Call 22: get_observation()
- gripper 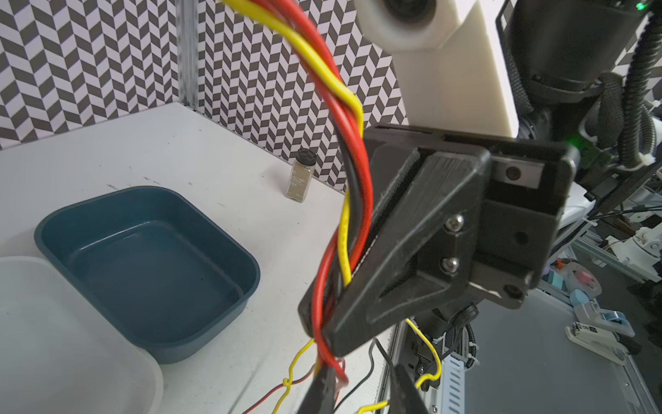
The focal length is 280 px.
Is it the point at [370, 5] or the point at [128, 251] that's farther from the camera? the point at [128, 251]
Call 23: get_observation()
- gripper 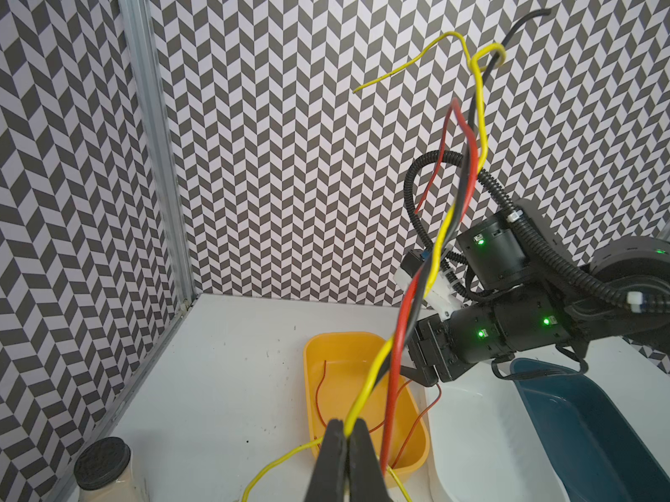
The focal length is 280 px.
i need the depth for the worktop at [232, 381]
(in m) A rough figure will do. 0.48 m
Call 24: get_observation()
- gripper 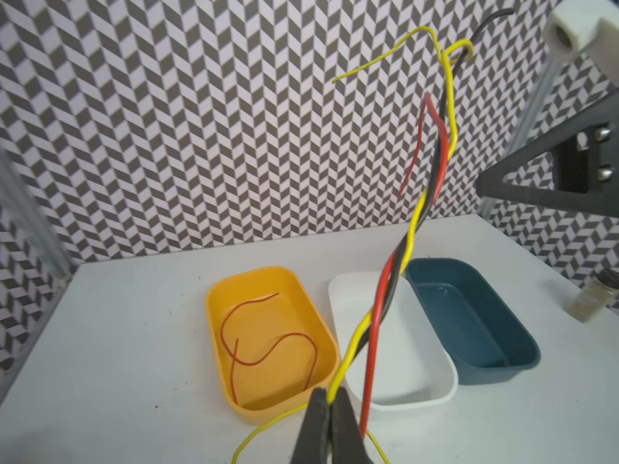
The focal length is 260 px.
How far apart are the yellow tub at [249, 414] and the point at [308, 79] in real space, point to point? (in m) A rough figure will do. 0.55 m
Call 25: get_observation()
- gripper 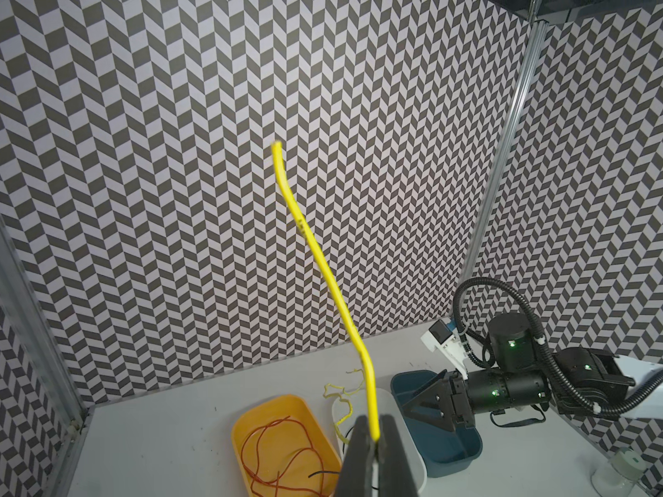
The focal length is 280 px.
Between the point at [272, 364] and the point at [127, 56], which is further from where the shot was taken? the point at [272, 364]
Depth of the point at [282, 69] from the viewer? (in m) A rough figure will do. 0.58 m
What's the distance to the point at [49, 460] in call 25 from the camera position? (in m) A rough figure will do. 0.59 m
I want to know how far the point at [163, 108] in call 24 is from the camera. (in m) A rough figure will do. 0.50 m
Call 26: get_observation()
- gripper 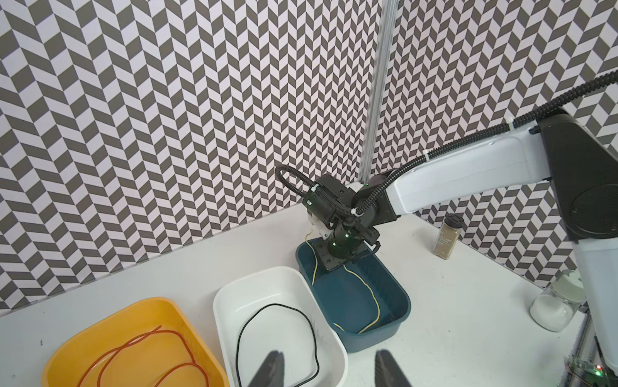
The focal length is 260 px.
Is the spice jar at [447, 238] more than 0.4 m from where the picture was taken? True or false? true
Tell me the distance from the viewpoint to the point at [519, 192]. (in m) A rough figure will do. 0.61 m
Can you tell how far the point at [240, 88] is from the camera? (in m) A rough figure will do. 0.61 m
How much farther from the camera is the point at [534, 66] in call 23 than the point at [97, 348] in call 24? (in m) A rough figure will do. 0.10 m
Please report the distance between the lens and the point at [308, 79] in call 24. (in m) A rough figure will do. 0.54 m
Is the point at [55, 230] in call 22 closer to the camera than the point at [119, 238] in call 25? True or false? true
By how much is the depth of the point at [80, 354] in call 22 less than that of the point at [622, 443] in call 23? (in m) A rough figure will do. 0.07 m
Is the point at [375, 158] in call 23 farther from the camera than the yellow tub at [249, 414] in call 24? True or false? true
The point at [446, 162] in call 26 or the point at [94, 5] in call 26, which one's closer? the point at [446, 162] in call 26
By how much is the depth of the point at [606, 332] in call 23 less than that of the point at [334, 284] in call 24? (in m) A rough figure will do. 0.33 m
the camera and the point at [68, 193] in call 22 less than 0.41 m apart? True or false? false
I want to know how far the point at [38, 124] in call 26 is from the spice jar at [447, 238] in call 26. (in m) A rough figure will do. 0.83 m
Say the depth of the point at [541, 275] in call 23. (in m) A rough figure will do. 0.24 m
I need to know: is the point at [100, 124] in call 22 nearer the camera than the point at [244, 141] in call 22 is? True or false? true
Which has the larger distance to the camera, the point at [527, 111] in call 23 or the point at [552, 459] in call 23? the point at [527, 111] in call 23
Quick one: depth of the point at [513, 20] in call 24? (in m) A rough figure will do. 0.58 m
